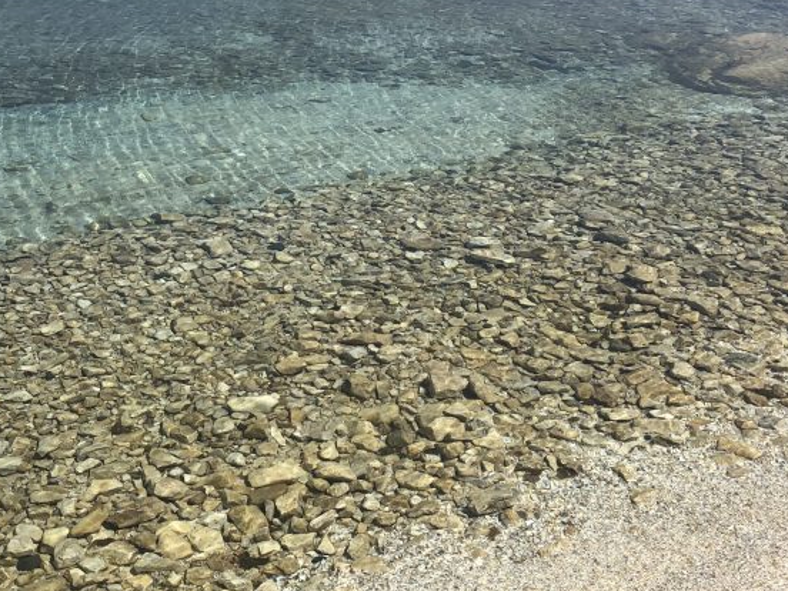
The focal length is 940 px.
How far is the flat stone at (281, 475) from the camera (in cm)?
488.7
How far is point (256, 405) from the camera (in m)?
5.47
